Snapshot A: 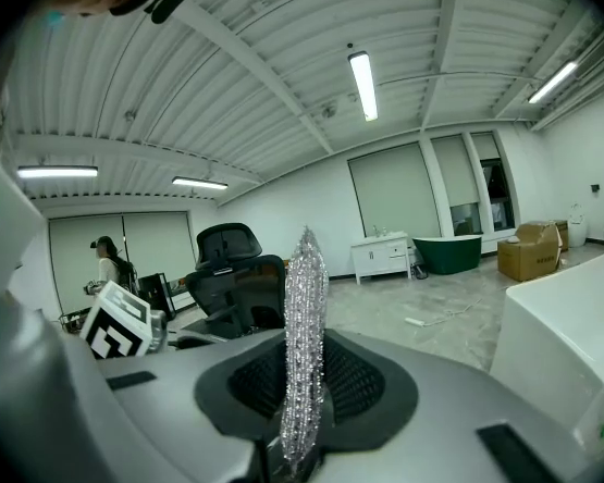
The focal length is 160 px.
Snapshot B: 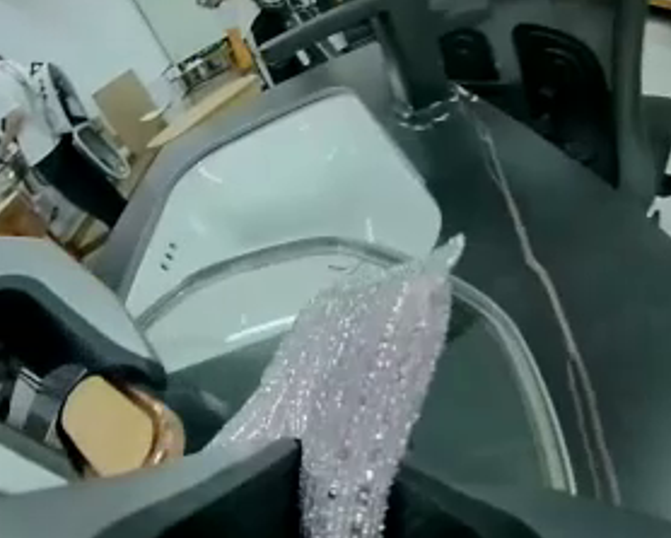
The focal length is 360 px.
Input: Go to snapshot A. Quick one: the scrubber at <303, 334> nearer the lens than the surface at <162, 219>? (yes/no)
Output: Yes.
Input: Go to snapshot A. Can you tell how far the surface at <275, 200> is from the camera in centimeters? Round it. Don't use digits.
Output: Four hundred four centimetres.
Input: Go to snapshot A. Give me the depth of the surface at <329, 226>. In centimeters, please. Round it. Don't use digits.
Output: Three hundred fifty-four centimetres.
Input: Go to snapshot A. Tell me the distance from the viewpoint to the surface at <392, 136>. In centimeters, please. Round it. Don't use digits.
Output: Two hundred eighty-six centimetres.
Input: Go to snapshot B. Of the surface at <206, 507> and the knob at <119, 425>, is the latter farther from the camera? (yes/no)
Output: Yes.
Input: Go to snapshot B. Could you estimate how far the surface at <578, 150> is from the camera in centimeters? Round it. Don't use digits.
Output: Fifty-two centimetres.
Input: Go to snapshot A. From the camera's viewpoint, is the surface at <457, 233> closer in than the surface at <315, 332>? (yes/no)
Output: No.
